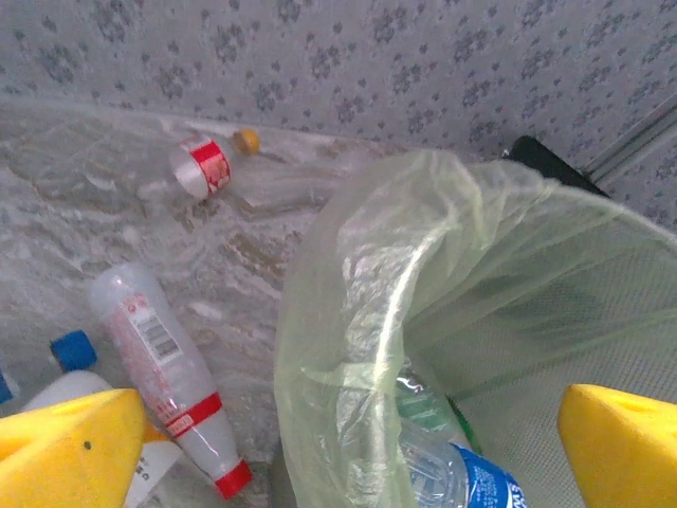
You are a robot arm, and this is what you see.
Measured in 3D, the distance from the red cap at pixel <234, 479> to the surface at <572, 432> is 0.30 m.
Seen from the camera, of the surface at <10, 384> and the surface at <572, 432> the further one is the surface at <10, 384>.
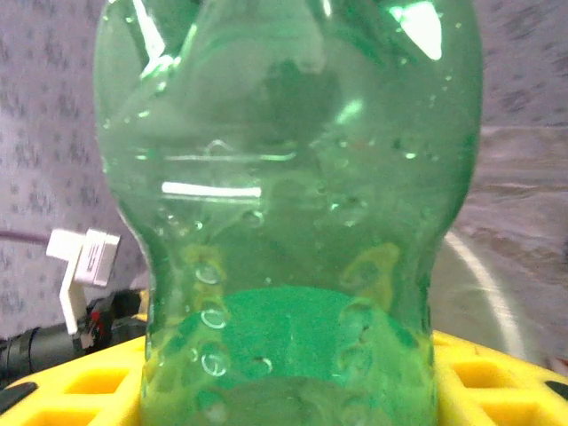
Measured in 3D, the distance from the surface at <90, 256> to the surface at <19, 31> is 0.54 m.
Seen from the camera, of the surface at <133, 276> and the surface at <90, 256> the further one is the surface at <133, 276>.
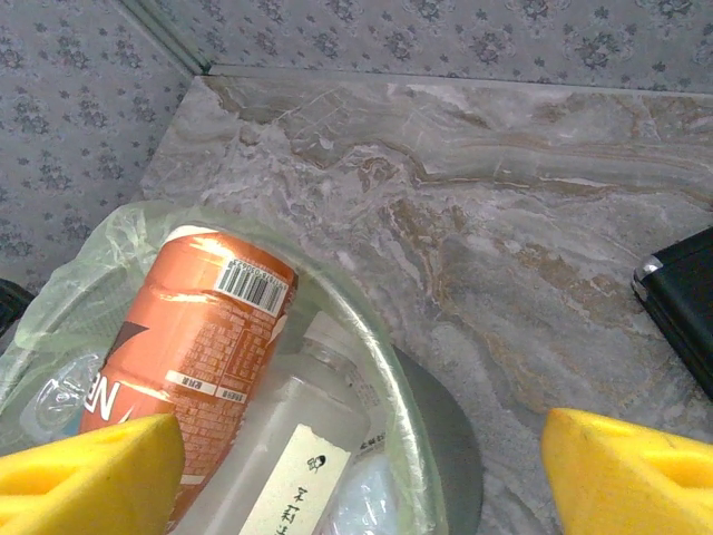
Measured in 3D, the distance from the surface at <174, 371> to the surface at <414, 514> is 0.09 m.
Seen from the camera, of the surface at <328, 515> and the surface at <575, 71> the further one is the surface at <575, 71>.
